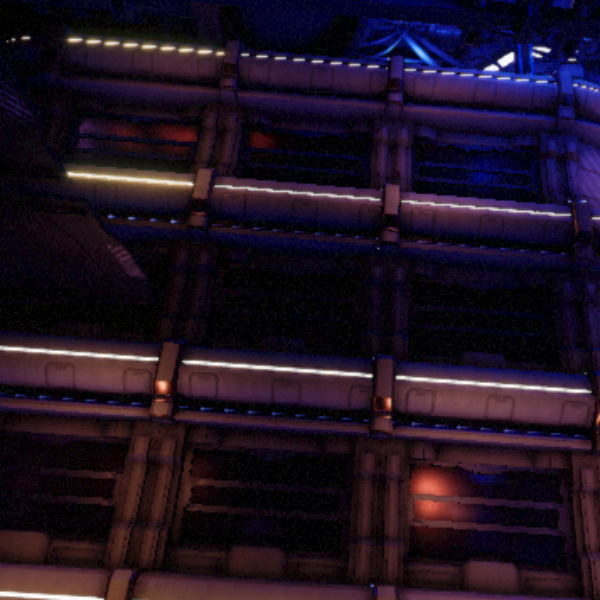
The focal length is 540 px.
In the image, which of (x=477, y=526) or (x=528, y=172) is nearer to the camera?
(x=477, y=526)

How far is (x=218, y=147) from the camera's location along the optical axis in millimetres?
15820

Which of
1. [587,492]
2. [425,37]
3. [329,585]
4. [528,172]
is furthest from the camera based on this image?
[425,37]

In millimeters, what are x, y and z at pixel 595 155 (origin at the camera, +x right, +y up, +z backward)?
(9110, 4427, -15636)

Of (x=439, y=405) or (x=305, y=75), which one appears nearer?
(x=439, y=405)

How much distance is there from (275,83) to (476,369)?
9.99 m

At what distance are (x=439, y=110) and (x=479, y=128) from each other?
144 centimetres

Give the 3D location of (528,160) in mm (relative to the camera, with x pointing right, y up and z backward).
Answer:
(6986, 4232, -15704)

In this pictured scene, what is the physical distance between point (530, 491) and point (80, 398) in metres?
10.5

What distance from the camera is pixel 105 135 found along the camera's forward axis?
16.4 meters

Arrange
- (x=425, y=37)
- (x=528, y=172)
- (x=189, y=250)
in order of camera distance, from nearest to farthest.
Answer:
(x=189, y=250) → (x=528, y=172) → (x=425, y=37)

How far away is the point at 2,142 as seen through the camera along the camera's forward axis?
762 centimetres

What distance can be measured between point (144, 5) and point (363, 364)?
17.6 meters

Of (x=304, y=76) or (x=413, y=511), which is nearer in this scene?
(x=413, y=511)

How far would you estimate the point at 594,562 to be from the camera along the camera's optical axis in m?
10.9

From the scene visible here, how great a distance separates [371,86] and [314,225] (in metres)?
4.88

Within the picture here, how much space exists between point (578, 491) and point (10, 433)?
13008mm

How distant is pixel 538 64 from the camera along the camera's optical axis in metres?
27.5

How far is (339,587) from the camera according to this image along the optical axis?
35.0ft

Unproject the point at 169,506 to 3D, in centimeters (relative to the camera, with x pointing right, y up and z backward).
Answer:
(-275, -447, -1210)

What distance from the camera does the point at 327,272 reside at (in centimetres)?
1438

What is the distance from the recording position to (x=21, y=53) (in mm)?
16412

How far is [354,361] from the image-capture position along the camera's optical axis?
12304 mm
